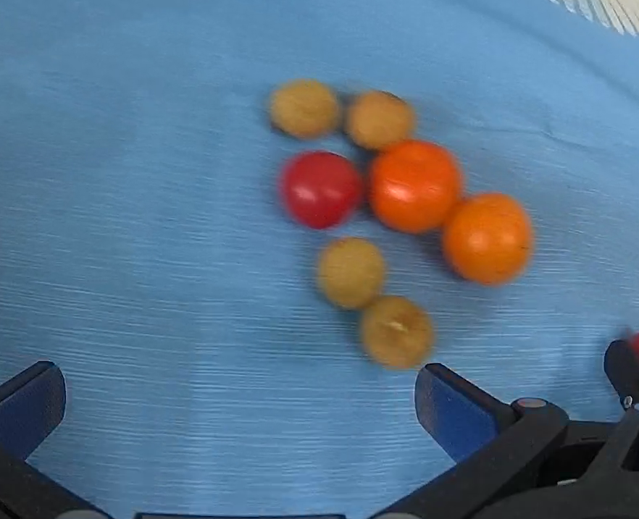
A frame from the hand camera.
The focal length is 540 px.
What is the depth value of the spot at pixel <448, 336>? -> 211 mm
Please tell me the depth of the red tomato seen at <322, 190> as seen from the camera. -> 201 mm
The spot at pixel <369, 223> or the spot at pixel <607, 38>: which one is nearer the camera? -> the spot at pixel <369, 223>
